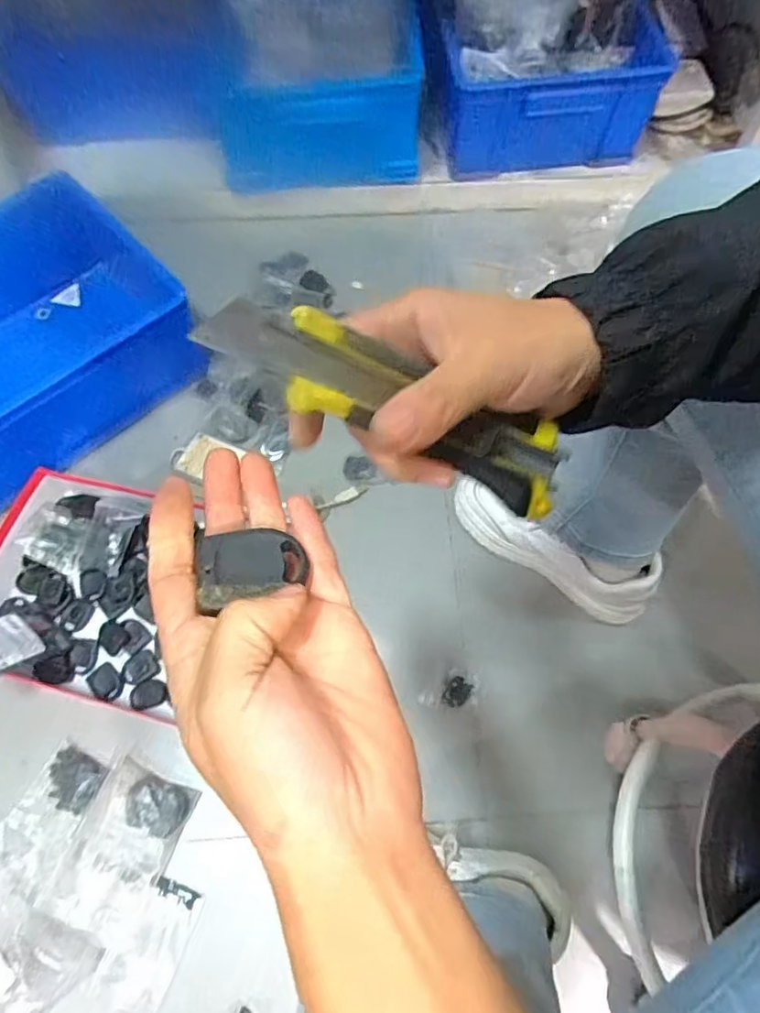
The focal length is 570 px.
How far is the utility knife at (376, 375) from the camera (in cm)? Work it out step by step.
Opposite edges: (206, 319), (551, 490)
True span across the view ≈ 13.8 cm
Span in the image = √((551 − 206)² + (490 − 319)²) = 385 px
Depth = focal length × true span ÷ span in the image = 570 × 13.8 ÷ 385 = 20.4 cm
